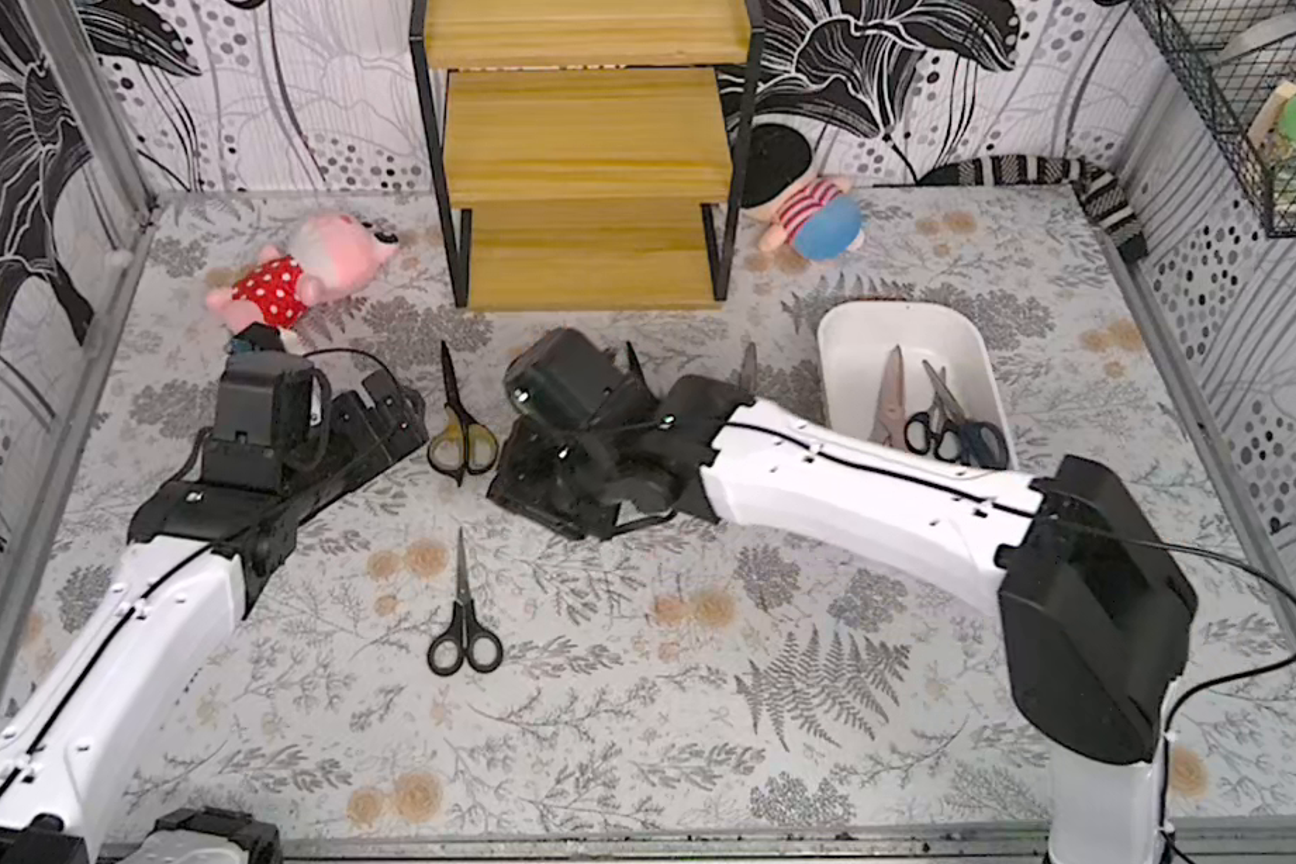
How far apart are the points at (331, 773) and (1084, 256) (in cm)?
95.8
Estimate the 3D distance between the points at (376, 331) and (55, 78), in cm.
43.4
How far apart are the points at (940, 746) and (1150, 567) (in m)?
0.401
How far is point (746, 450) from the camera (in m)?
0.593
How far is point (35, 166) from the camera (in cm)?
106.7
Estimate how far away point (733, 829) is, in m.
0.808
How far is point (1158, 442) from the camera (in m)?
1.022
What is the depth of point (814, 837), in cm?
81.9
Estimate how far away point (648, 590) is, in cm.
92.6
